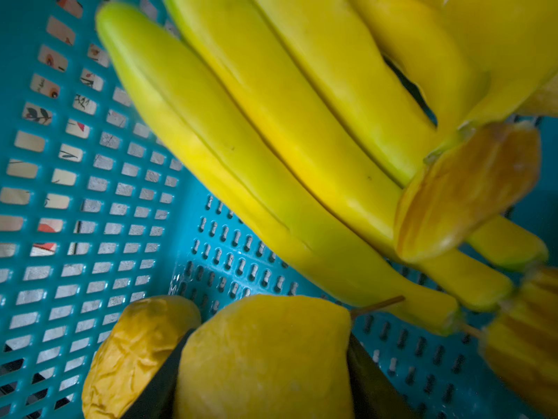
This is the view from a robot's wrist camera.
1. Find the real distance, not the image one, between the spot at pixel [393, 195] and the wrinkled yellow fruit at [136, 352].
about 13.6 cm
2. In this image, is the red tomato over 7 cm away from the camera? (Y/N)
This photo doesn't show any red tomato.
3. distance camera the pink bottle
I can't find the pink bottle in this picture.
